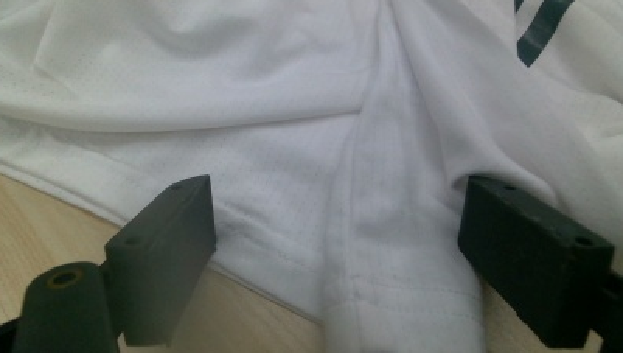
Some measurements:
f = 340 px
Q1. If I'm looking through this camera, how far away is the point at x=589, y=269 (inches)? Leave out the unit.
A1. 2.4

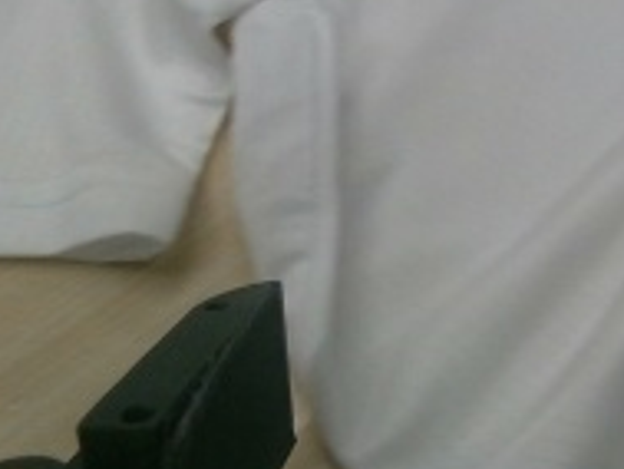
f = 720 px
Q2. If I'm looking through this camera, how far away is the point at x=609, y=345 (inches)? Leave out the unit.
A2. 4.9

